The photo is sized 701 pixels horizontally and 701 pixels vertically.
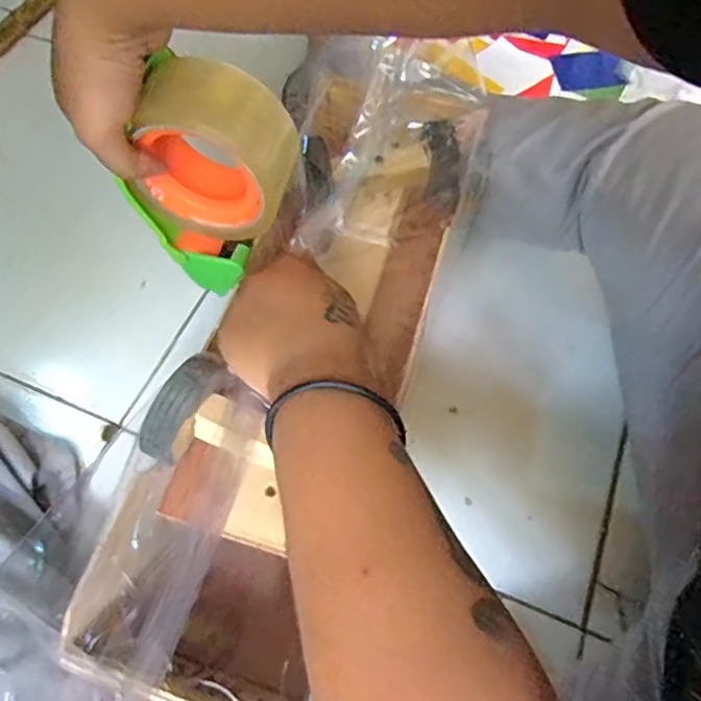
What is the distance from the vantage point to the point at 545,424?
1.710 feet

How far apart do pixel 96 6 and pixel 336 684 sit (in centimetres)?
28.2

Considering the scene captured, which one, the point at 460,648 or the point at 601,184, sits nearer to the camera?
the point at 460,648

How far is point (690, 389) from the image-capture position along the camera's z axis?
0.420 m

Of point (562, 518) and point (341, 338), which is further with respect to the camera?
point (562, 518)

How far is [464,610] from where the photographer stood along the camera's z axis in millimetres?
202

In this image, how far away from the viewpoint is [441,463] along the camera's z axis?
51.0cm

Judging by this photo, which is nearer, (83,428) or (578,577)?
(578,577)

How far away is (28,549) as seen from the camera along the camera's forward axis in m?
0.406

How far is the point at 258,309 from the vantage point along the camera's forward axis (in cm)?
32.9

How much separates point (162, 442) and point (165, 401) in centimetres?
2.2

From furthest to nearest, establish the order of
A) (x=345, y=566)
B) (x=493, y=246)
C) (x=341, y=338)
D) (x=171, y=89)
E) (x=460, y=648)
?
1. (x=493, y=246)
2. (x=171, y=89)
3. (x=341, y=338)
4. (x=345, y=566)
5. (x=460, y=648)

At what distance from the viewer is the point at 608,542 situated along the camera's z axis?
48.1cm

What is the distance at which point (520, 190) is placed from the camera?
530mm

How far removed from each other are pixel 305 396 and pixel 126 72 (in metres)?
0.176

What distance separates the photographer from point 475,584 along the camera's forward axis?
0.703 ft

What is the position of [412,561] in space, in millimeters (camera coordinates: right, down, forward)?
(21, 73, 211)

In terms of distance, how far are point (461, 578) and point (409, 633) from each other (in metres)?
0.031

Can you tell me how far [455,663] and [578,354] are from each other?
1.328 ft

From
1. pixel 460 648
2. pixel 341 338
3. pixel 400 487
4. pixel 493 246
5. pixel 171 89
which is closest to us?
pixel 460 648

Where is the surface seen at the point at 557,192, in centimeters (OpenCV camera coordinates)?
(17.4, -13.3, 51.5)

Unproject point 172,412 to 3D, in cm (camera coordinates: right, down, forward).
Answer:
(-9.1, 3.2, 31.4)

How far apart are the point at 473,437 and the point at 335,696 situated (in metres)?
0.350
